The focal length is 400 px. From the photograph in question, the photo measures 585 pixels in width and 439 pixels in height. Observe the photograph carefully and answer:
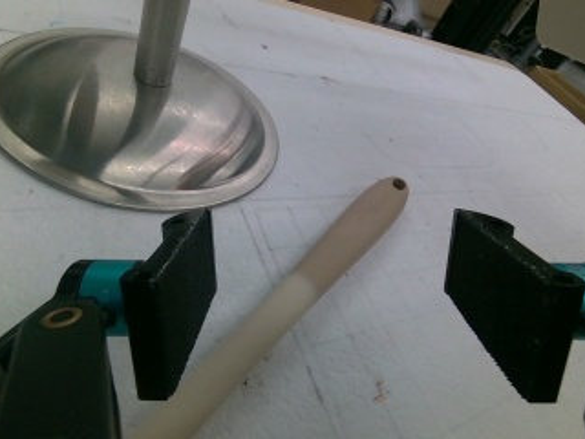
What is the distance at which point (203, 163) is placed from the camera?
19.0 cm

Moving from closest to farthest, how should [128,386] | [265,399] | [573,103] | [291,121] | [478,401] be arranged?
1. [128,386]
2. [265,399]
3. [478,401]
4. [291,121]
5. [573,103]

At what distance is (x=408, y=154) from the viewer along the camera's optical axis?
29.1 cm

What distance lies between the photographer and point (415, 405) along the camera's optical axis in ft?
0.51

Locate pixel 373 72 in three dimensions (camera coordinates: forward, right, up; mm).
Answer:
(374, 77, 140)

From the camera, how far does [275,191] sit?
0.21m

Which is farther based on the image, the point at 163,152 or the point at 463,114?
the point at 463,114

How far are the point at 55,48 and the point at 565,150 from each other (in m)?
0.51

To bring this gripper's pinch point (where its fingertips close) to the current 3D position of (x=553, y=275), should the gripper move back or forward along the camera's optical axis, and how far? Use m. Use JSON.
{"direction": "back", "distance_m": 0.041}

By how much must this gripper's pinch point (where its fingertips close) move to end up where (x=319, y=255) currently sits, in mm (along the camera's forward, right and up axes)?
(57, 1, -9)

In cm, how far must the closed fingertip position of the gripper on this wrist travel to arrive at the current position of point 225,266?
6.5

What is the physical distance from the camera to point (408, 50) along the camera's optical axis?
18.45 inches

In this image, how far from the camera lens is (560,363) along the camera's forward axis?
7.3 centimetres

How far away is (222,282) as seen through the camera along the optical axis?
6.18 inches

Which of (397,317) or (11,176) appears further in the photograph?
(397,317)

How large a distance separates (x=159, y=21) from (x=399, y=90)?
0.839 feet

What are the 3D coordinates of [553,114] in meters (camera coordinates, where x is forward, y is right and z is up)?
(0.545, 0.362, 0.146)

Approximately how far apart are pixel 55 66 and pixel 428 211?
8.68 inches

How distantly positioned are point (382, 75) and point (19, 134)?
0.31 metres

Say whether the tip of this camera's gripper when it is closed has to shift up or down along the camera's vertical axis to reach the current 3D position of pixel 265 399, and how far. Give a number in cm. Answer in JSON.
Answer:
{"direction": "down", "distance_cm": 5.4}

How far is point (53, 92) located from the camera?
0.18 m

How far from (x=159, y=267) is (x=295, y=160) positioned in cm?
16.6

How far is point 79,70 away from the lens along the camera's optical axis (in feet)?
0.63

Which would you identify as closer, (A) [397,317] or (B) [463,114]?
(A) [397,317]

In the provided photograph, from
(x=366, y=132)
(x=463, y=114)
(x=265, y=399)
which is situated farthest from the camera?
(x=463, y=114)

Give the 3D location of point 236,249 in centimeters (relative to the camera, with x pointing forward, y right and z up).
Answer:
(17.1, -2.4, -1.3)

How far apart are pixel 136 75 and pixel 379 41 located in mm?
336
